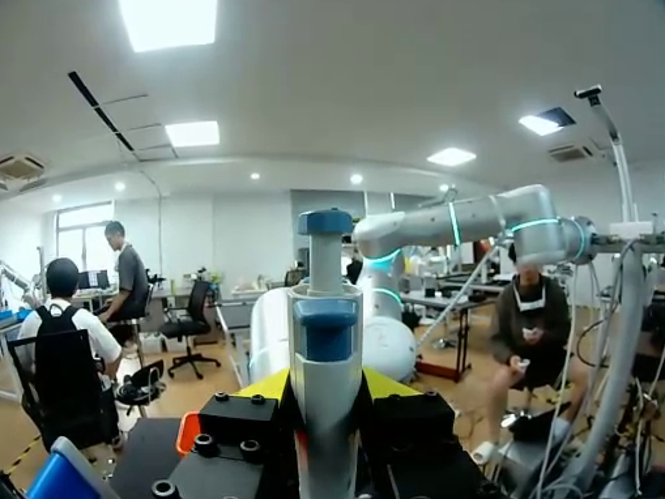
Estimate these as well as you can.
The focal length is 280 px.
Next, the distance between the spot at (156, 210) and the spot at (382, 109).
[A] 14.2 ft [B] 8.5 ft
A
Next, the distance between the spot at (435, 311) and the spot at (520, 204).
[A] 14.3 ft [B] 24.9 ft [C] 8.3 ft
A
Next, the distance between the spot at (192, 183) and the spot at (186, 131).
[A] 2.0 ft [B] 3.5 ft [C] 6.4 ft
C
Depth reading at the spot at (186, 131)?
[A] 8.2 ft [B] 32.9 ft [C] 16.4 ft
A
